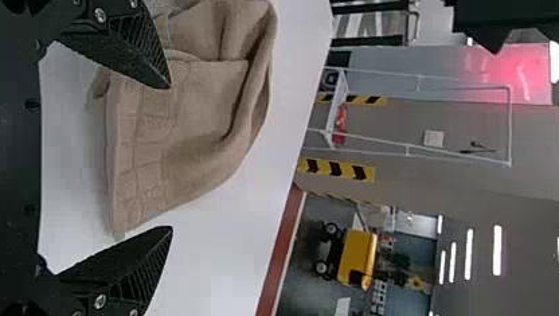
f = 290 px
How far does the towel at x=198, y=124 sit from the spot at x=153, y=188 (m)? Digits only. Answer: 0.086
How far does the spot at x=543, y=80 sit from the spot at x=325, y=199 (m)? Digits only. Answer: 2.722
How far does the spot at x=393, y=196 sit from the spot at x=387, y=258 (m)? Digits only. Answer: 12.419
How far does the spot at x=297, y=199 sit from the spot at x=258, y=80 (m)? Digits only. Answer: 2.762
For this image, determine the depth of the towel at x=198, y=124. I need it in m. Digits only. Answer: 0.337
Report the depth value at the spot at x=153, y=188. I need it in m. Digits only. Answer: 0.309
